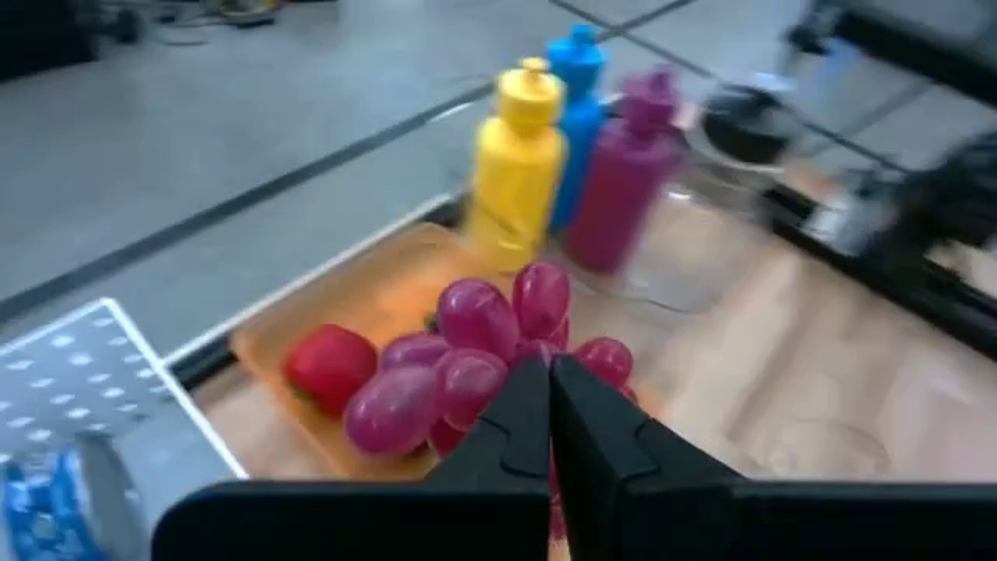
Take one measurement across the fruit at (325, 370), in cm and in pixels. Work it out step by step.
True span ~ 5.5 cm
Edges: (305, 395), (357, 333)
Apparent span = sqrt((357 - 305)**2 + (395 - 333)**2) = 81 px
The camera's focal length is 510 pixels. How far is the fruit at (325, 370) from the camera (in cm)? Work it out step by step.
Distance = focal length * true span / apparent span = 510 * 5.5 / 81 = 34.6 cm
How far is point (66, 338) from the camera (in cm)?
27.5
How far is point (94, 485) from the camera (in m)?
0.261
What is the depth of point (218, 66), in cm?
224.4
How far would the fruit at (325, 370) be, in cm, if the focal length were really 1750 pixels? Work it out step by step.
Distance = focal length * true span / apparent span = 1750 * 5.5 / 81 = 118.8 cm
